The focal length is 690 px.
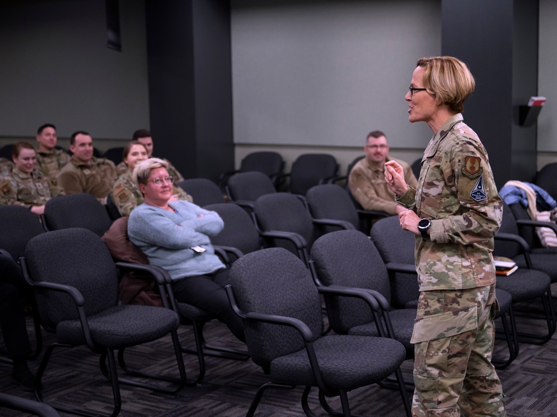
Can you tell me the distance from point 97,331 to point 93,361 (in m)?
0.91

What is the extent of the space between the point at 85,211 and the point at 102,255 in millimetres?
1340

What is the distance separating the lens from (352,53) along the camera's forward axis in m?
7.00

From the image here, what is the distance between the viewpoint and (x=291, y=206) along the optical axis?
15.7ft

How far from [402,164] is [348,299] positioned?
8.51ft

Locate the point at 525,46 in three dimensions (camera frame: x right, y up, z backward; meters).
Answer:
(2.09, 1.37, -5.82)

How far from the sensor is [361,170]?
5.45 meters

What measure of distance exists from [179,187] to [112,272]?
186cm

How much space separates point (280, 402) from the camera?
3.24 meters

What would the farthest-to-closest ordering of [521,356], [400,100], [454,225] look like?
[400,100]
[521,356]
[454,225]

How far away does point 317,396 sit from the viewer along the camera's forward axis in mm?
3285

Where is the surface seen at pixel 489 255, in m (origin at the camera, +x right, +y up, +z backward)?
(0.69, -0.16, -2.27)

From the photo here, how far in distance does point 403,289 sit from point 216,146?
14.5 feet

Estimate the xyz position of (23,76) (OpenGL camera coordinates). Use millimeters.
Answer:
(-3487, 1806, -9414)

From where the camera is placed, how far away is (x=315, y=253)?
312 centimetres

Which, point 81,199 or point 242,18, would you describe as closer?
point 81,199

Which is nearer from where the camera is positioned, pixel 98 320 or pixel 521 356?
pixel 98 320

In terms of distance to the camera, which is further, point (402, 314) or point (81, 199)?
point (81, 199)

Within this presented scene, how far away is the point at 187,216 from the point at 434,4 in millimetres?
3835

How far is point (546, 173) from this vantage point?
5.94m

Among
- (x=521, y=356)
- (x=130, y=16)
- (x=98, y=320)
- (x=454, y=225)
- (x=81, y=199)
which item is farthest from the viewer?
(x=130, y=16)

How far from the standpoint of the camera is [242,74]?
7688 mm

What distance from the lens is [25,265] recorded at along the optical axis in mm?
3182
